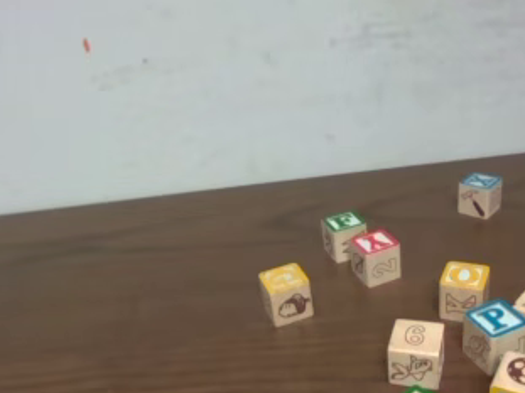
The camera depth at the yellow-faced cube at (465,277) is 370 mm.
A gripper closing on the yellow-faced cube at (465,277) needs an opening of about 32 mm.
